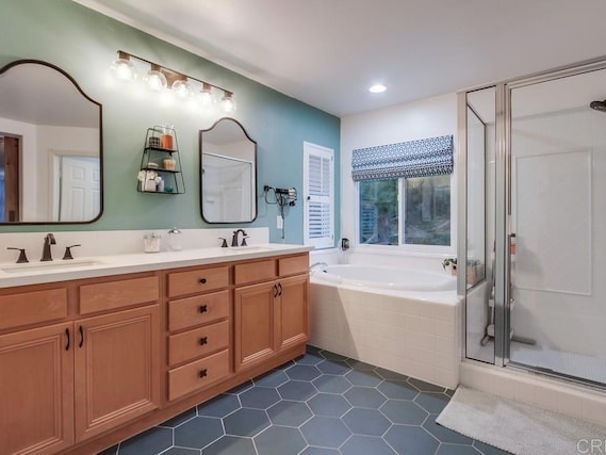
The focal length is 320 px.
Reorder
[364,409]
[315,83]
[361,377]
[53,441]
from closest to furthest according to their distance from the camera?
[53,441] < [364,409] < [361,377] < [315,83]

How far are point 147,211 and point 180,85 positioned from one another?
942mm

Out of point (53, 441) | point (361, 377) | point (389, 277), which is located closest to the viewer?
point (53, 441)

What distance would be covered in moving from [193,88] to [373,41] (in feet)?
4.61

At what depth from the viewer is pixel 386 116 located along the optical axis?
376 centimetres

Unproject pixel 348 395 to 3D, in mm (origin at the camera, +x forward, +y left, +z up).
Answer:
(2084, -297, -1091)

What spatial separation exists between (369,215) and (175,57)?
2.67 metres

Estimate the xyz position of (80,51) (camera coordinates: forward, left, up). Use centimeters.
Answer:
(194, 134, 106)

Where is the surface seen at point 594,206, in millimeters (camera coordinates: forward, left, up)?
(2627, -2380, 173)

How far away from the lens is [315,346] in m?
2.87

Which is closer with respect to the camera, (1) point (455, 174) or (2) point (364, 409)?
(2) point (364, 409)

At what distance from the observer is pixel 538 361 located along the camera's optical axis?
234 cm

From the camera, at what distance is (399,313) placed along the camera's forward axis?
7.79 ft

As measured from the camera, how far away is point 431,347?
2.24 m

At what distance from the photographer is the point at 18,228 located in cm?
172

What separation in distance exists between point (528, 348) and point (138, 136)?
3.37 meters

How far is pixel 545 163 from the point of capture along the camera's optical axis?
9.27 feet

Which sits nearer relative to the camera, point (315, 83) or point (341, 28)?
point (341, 28)

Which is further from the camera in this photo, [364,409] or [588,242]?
[588,242]

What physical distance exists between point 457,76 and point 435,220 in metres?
1.42

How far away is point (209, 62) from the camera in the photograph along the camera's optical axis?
8.61ft

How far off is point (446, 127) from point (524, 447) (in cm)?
278

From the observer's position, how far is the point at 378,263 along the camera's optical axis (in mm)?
3835
